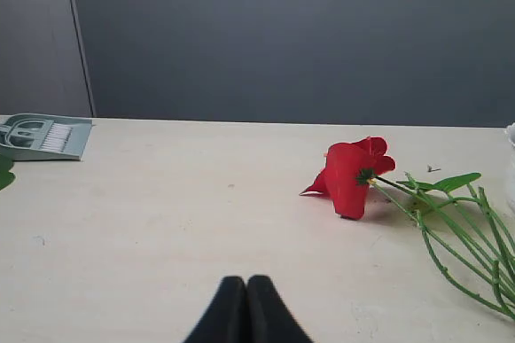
distance left right from fingers to the flower @ (353, 174)? Answer in a sentence. Answer: The left/right displacement of the flower @ (353, 174) relative to the tool tip is 0.110 m right.
how far forward must the claw go to be level with the flower @ (353, 174)
Answer in a sentence. Answer: Looking down the gripper's axis, the fingertips are behind the flower @ (353, 174) by 0.311 m.
